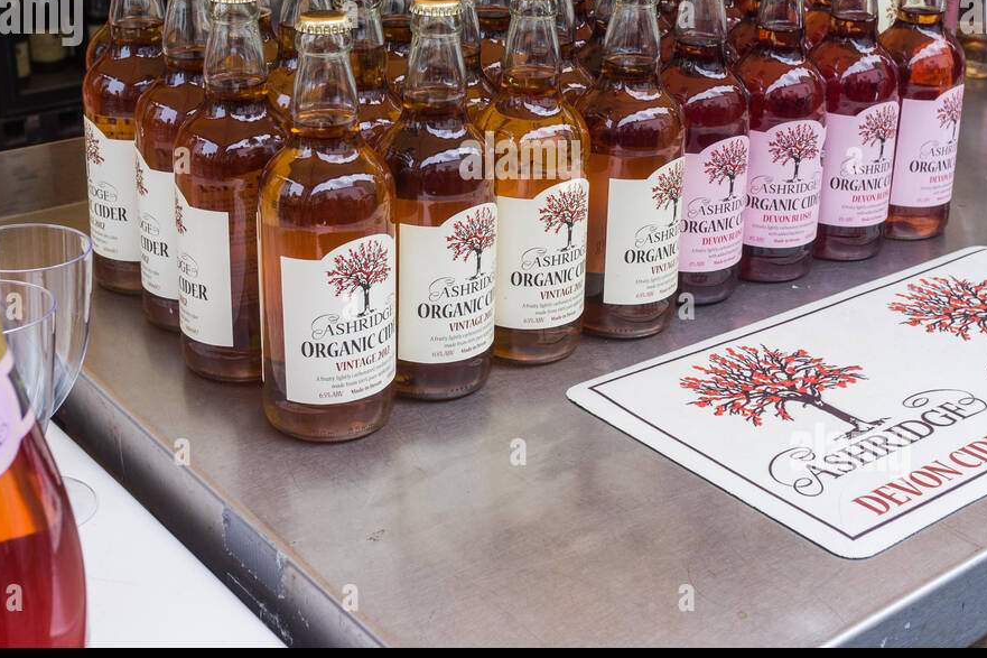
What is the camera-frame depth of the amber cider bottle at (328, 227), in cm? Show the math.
Edge pixels: (328, 10), (325, 443)
Real span parallel to the image plane: about 25.7 cm
Apparent span = sqrt((328 - 325)^2 + (443 - 10)^2) = 433 px
Focal length: about 1290 px
Distance = focal length * real span / apparent span = 1290 * 25.7 / 433 = 76.6 cm
